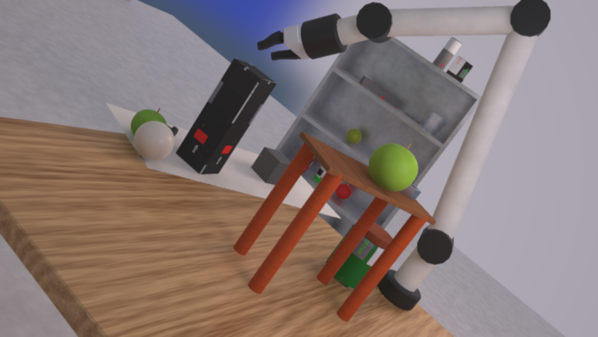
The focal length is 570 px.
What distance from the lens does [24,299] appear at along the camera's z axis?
1.57 m

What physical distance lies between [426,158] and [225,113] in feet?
5.21

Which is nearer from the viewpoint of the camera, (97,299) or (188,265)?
(97,299)

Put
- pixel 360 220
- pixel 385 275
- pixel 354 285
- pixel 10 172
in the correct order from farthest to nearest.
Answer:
pixel 385 275, pixel 354 285, pixel 360 220, pixel 10 172

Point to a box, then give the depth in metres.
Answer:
[225, 118], 1.028 metres

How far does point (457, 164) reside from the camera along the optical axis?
103.8 cm

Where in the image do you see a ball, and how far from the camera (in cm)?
[153, 140], 93.5 cm

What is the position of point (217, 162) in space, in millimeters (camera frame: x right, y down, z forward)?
(-154, -12, 1078)

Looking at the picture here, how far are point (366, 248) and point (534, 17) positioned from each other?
0.48 meters

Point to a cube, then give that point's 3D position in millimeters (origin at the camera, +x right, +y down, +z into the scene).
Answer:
[270,165], at (-62, -7, 1234)

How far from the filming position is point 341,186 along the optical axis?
2464 mm

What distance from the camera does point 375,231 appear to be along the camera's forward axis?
1.00 m

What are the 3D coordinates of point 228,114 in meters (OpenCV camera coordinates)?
(-0.127, -0.097, 1.026)

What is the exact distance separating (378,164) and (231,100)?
1.125ft

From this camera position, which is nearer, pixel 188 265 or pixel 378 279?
pixel 188 265

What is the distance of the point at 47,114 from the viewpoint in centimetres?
263.0

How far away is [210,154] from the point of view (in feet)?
3.42

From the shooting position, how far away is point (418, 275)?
107.1 centimetres

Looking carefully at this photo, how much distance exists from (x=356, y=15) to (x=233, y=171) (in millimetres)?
397

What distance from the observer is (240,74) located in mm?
1015
